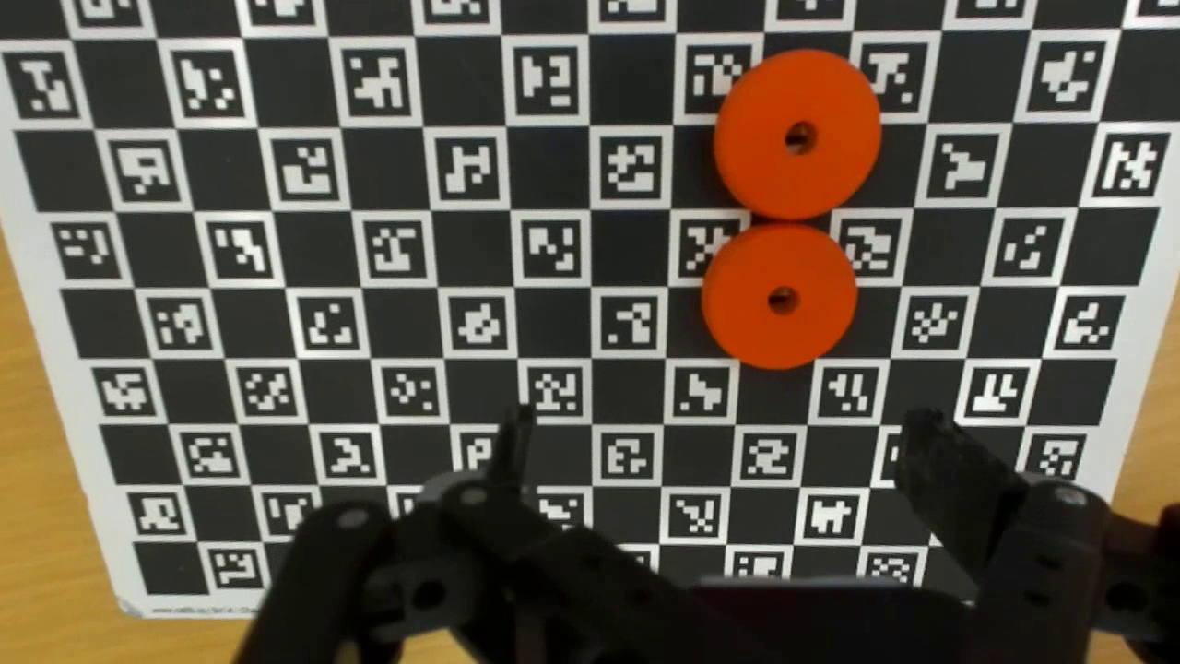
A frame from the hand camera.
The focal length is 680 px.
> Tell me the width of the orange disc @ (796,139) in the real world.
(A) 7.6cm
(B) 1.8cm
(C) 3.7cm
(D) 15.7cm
C
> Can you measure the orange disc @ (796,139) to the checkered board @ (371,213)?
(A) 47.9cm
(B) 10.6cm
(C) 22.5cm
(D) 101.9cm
B
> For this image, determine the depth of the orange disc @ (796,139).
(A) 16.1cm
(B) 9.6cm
A
